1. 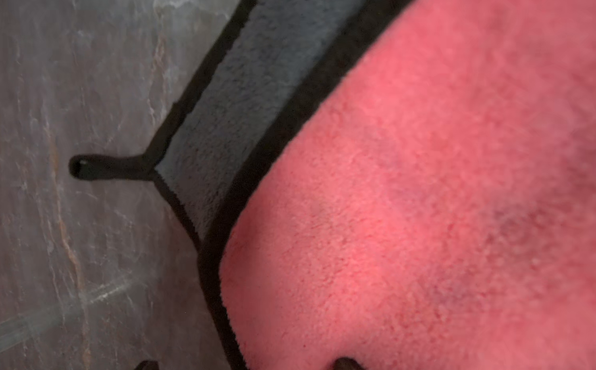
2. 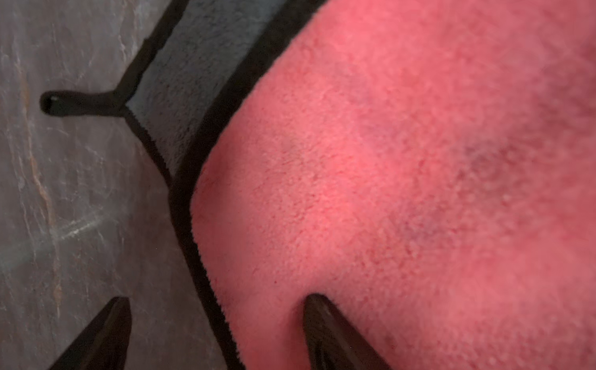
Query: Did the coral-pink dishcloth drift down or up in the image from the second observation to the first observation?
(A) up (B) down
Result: (B)
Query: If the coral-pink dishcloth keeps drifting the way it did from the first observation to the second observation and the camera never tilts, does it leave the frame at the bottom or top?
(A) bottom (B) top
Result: (B)
